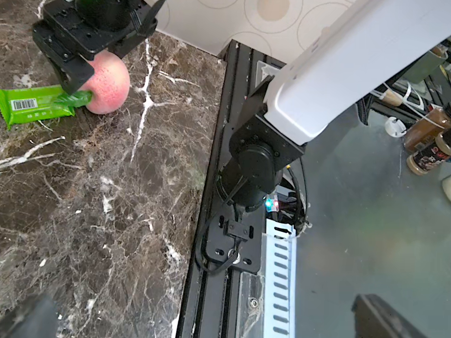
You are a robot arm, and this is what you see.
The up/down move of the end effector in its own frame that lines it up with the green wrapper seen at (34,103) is 55mm down.
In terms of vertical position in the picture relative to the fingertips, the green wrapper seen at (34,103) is further up.
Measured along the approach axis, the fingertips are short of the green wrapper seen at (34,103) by 288mm.
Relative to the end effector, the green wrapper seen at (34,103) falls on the left.
